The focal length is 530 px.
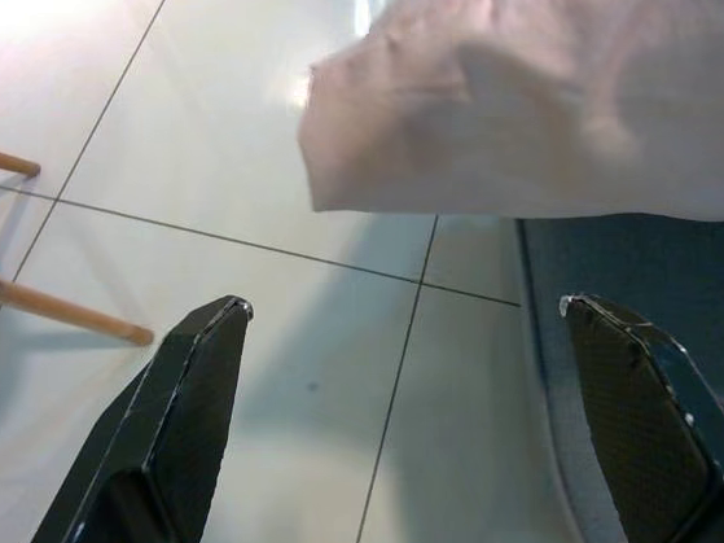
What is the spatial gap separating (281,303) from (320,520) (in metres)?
0.294

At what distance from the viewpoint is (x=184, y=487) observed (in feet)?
0.251

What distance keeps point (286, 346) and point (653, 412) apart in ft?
2.285

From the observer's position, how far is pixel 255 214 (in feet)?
2.759

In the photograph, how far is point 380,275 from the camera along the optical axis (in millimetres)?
797

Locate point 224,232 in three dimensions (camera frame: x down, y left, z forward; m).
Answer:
(-0.061, 0.213, 0.830)

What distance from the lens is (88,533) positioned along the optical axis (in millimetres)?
62

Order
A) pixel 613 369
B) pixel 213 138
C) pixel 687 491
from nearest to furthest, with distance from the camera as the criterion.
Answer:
pixel 687 491
pixel 613 369
pixel 213 138

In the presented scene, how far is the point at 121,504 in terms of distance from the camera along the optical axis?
6.6 centimetres

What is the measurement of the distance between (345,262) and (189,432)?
729 millimetres

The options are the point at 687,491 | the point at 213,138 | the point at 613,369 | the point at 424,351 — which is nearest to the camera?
the point at 687,491

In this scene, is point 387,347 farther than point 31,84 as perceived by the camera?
No

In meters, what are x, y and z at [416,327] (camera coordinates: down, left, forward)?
(0.079, -0.079, 0.761)

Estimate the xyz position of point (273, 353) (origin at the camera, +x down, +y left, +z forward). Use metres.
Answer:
(0.114, 0.123, 0.749)

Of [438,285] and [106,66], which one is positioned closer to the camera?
[438,285]

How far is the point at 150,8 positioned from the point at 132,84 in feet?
0.685

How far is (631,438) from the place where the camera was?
0.272ft

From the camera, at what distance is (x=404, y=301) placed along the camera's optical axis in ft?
2.553

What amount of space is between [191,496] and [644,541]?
0.068 metres

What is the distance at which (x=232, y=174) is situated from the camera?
0.873 metres

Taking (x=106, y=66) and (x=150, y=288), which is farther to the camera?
(x=106, y=66)

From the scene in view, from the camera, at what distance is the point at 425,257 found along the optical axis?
805 millimetres

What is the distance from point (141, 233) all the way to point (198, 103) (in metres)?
0.269
